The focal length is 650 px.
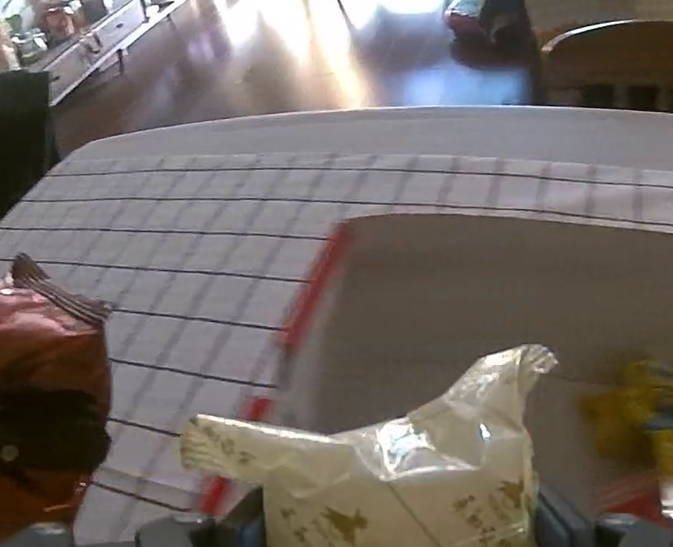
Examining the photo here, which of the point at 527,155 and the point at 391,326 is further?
the point at 527,155

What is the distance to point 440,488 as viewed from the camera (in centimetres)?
10.8

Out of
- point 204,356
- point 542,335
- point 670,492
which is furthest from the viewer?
point 204,356

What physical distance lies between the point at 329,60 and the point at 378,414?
269.5 cm

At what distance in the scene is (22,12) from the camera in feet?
9.124

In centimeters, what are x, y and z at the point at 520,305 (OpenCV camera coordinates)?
(9.6, 1.6, 33.0)

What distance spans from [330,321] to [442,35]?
278.9 cm

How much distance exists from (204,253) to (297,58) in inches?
103.41

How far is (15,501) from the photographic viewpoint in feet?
0.479

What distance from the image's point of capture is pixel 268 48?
10.283 ft

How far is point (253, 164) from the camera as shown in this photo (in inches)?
24.26

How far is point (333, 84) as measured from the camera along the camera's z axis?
8.691ft

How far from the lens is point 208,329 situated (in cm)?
45.7

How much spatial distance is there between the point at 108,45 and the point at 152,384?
305.1 cm

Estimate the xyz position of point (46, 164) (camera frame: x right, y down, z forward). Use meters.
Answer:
(-0.624, -0.243, 1.291)

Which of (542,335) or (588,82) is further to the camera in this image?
(588,82)

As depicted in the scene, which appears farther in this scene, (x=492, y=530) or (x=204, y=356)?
(x=204, y=356)

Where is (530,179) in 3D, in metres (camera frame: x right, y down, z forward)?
(0.156, -0.078, 0.508)

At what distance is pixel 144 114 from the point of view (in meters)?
2.850

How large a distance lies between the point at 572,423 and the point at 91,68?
3.113m

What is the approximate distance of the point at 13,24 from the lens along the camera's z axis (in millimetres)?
2707

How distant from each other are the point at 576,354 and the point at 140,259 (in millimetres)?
368

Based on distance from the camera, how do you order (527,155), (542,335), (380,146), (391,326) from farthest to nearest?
(380,146), (527,155), (391,326), (542,335)
